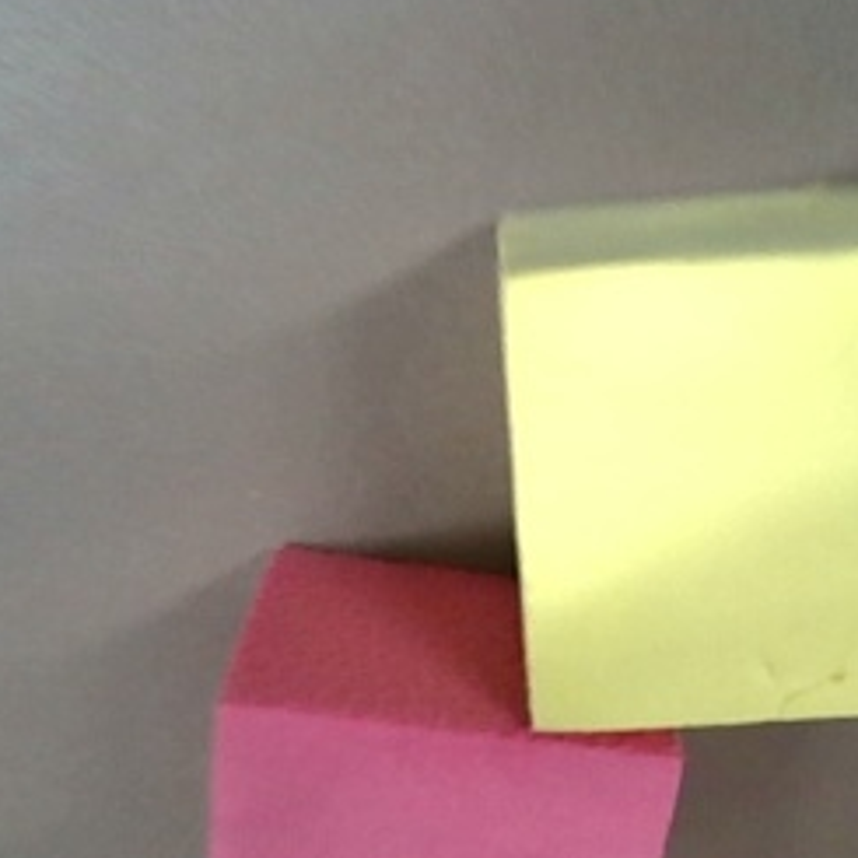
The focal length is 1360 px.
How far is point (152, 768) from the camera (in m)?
0.239
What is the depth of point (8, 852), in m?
0.245
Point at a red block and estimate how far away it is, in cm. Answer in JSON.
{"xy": [429, 856], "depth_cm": 17.8}
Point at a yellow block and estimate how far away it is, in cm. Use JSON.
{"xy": [779, 453], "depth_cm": 15.9}
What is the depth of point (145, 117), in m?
0.198
